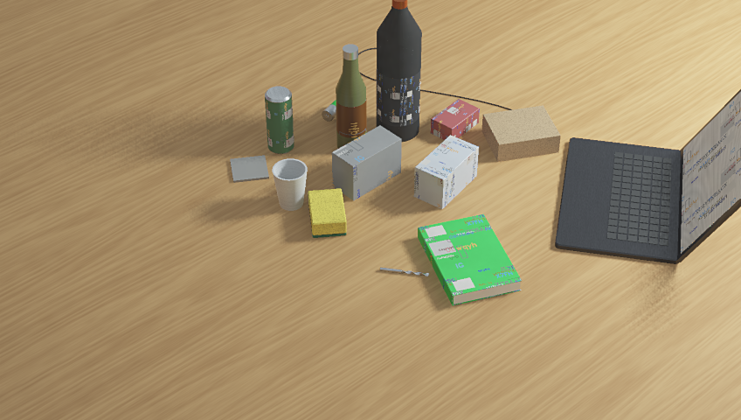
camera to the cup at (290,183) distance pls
The depth of the cup at (290,183) is 8.0 feet.
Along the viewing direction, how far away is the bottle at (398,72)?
The distance between the lens and the bottle at (398,72) is 8.4 feet.
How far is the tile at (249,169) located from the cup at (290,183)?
A straight line from the tile at (249,169) to the cup at (290,183) would be 0.6 feet long.
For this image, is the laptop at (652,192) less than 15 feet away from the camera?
yes
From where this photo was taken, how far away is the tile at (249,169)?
From where the picture was taken, the tile at (249,169) is about 8.5 feet away.
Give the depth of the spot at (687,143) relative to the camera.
Relative to the camera, the spot at (687,143) sits at a depth of 8.5 feet.
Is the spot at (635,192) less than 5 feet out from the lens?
no
